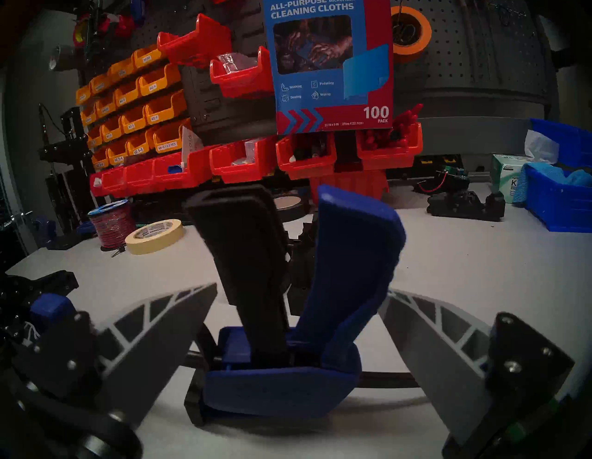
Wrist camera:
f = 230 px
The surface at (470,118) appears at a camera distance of 16 inches.
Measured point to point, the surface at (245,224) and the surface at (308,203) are 16 inches apart.
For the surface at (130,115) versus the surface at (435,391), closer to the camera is the surface at (435,391).
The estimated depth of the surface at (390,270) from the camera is 3 inches.
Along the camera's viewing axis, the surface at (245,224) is 3 inches out.
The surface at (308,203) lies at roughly 19 inches from the camera.
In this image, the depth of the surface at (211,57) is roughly 17 inches.
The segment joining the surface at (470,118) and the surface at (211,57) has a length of 22 inches.
